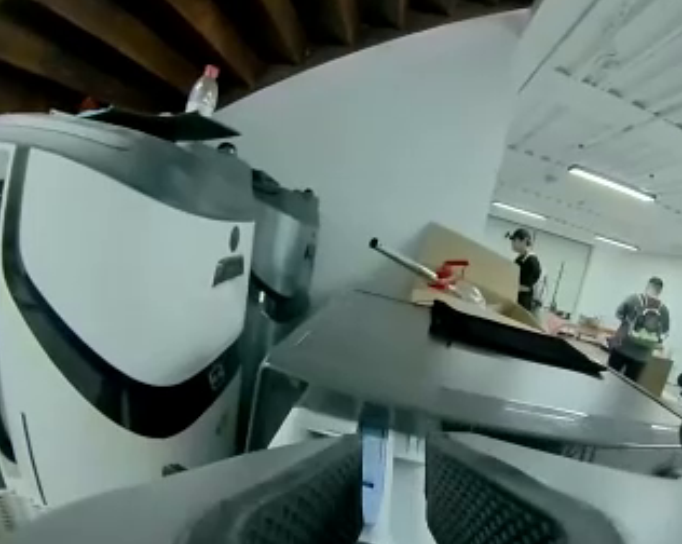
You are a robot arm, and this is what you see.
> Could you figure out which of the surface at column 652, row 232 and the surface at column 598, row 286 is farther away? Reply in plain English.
The surface at column 598, row 286 is the farther one.
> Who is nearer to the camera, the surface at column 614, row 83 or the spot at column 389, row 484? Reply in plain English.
The nearer one is the spot at column 389, row 484.
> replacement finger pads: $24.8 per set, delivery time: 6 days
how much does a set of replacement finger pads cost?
$24.8 per set
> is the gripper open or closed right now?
the gripper is open, with a gap between its two fingers.
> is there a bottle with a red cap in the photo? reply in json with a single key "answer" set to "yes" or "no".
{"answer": "yes"}
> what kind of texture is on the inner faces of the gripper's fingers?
a dark, bumpy grid pattern
